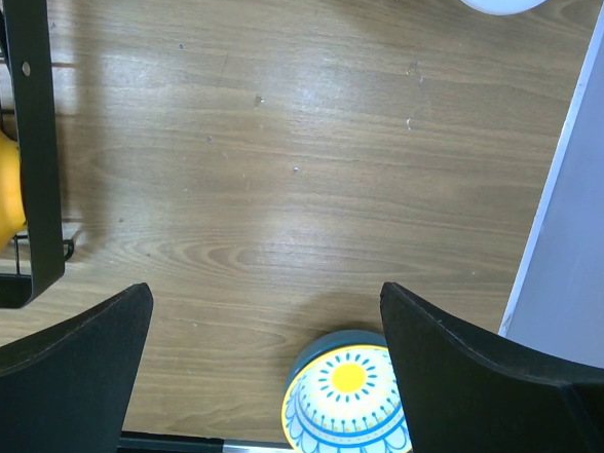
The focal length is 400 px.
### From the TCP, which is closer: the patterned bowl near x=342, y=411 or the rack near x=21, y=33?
Closest is the rack.

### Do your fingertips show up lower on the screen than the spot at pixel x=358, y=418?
No.

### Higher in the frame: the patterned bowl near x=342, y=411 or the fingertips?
The fingertips are higher in the frame.

